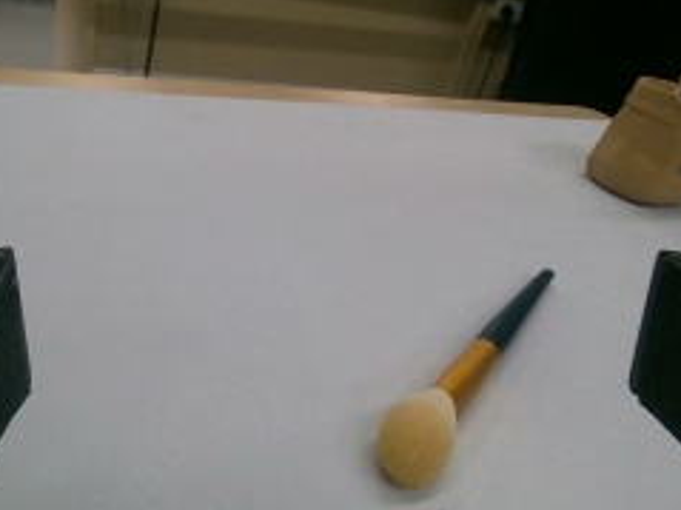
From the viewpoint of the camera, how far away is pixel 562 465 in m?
0.219

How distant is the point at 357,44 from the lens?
1.877 m

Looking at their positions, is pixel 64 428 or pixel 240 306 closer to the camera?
pixel 64 428

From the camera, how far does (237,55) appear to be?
171.1 centimetres

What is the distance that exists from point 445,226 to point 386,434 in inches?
7.52

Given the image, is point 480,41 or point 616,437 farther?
point 480,41

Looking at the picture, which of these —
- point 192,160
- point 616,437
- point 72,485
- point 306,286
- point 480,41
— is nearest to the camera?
point 72,485

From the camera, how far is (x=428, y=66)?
2.048 m

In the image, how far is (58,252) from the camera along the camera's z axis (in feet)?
0.794

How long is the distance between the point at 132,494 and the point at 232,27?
5.451 feet

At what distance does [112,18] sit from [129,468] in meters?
1.564

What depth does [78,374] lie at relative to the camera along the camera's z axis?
19.1 centimetres

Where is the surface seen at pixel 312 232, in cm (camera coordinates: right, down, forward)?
(-1.5, -1.1, 31.4)

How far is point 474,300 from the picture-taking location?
30.0cm

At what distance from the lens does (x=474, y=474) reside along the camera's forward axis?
20.4cm

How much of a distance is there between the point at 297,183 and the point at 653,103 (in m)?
0.271

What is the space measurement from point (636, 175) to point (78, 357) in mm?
416

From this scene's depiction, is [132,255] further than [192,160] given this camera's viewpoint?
No

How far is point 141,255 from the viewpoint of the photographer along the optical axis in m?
0.257

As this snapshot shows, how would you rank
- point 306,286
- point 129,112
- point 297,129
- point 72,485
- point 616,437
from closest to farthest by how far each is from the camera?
1. point 72,485
2. point 616,437
3. point 306,286
4. point 129,112
5. point 297,129

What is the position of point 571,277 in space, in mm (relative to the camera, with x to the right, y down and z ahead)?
(122, 12, 348)

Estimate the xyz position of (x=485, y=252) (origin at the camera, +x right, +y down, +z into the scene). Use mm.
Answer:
(77, -1, 347)

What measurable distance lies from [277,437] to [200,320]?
6.0 centimetres
